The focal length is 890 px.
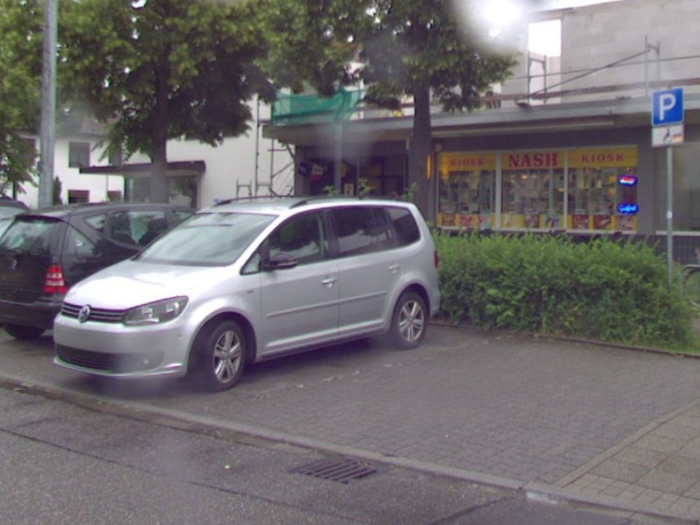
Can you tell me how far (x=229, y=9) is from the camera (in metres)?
20.9

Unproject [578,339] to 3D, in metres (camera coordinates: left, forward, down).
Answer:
(-2.63, 10.19, 0.85)

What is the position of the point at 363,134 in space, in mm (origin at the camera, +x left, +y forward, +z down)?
(-385, 25036, -3547)

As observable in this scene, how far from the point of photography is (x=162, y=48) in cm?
2088

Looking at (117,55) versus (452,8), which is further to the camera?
(117,55)

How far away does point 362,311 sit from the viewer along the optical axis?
29.6ft

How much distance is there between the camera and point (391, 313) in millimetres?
9396

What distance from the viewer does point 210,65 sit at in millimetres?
23595

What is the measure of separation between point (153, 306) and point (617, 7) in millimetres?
16739

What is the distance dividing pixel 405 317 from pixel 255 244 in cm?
227

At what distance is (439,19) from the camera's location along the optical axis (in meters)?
15.7

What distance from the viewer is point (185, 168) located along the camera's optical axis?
120 feet

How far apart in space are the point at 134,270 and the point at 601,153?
15.9 m

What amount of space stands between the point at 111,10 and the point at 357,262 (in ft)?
44.8

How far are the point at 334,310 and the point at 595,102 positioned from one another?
47.5 ft

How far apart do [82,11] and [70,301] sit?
1426 centimetres

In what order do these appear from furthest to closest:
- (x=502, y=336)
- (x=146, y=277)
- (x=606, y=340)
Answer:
(x=502, y=336) → (x=606, y=340) → (x=146, y=277)

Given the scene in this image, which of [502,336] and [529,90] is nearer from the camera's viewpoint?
[502,336]

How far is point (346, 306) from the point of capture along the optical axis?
349 inches

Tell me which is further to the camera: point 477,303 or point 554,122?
point 554,122

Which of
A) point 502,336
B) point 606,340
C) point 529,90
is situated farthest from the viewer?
point 529,90

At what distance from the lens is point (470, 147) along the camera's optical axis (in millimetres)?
24059

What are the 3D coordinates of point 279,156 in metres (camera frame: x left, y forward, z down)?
(2.74, 34.29, -4.00)
